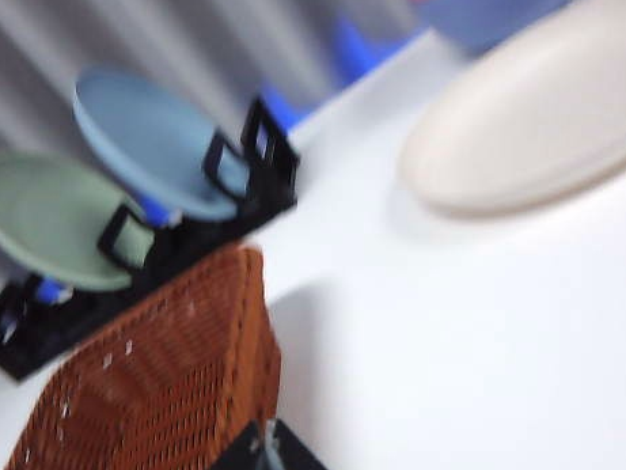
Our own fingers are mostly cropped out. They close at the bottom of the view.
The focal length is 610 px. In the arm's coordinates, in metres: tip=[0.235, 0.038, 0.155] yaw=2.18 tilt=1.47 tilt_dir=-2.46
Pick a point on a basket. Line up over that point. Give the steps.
Basket: at (140, 417)
Going straight down, the gripper lands: below the image
Gap right in the image ~ -0.186 m
Gap up in the image ~ 0.265 m
Image right, in the arm's axes = (cos(yaw), sin(yaw)) = (cos(2.18), sin(2.18)) = (-0.572, 0.820)
Image up, in the arm's axes = (-sin(yaw), cos(yaw)) = (-0.820, -0.572)
Move = gap right * image right + gap up * image up = -0.186 * (-0.572, 0.820) + 0.265 * (-0.820, -0.572) = (-0.111, -0.304) m
New position = tip + move = (0.235, 0.038) + (-0.111, -0.304) = (0.124, -0.266) m
Length of the move = sqrt((-0.111)**2 + (-0.304)**2) = 0.324 m
Lined up before moving (within 0.02 m)? 0.324 >= 0.02, so no
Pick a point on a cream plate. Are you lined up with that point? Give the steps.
Cream plate: at (554, 105)
Going straight down, the gripper lands: below the image
Gap right in the image ~ 0.166 m
Gap up in the image ~ 0.336 m
Image right, in the arm's axes = (cos(yaw), sin(yaw)) = (cos(2.18), sin(2.18)) = (-0.572, 0.820)
Image up, in the arm's axes = (-sin(yaw), cos(yaw)) = (-0.820, -0.572)
Move = gap right * image right + gap up * image up = 0.166 * (-0.572, 0.820) + 0.336 * (-0.820, -0.572) = (-0.370, -0.056) m
New position = tip + move = (0.235, 0.038) + (-0.370, -0.056) = (-0.135, -0.018) m
Length of the move = sqrt((-0.370)**2 + (-0.056)**2) = 0.374 m
Lined up (within 0.02 m)? 0.374 >= 0.02, so no
